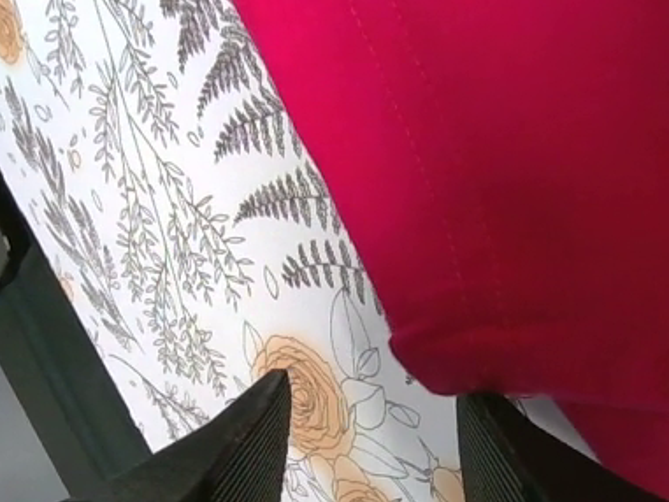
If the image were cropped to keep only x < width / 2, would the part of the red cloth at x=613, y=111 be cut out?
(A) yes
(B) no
(A) yes
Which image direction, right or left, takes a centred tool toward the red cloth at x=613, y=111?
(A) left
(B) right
(B) right
